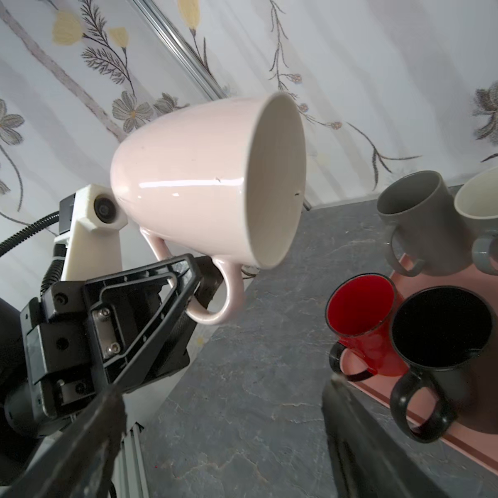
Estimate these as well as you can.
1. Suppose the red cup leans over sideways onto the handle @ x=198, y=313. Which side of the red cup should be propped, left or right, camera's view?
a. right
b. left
b
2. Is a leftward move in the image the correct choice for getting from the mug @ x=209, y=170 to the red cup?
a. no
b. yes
a
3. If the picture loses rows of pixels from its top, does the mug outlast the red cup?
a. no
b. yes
a
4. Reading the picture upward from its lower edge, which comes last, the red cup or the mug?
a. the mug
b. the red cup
a
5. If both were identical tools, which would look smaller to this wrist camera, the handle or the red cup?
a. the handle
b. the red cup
b
